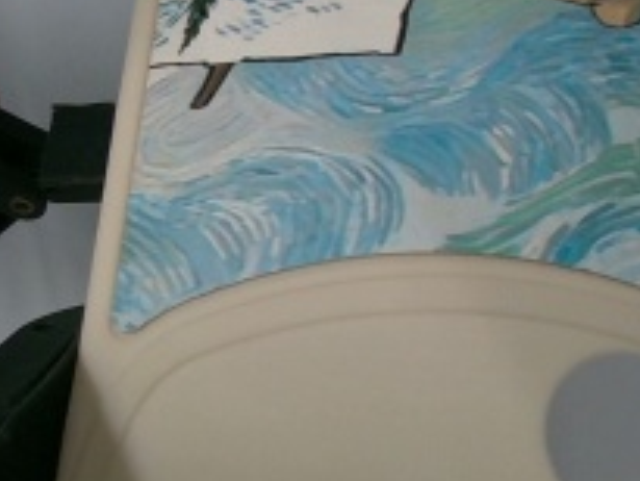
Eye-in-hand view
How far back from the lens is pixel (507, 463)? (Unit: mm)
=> Roughly 62 millimetres from the viewpoint.
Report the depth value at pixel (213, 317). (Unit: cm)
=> Approximately 6.9 centimetres.
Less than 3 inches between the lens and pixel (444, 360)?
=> yes
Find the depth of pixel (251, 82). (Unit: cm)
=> About 8.0 centimetres from the camera.
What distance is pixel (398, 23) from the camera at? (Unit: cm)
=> The camera is 8.0 centimetres from pixel (398, 23).
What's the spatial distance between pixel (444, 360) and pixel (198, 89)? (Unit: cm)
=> roughly 4.2 centimetres
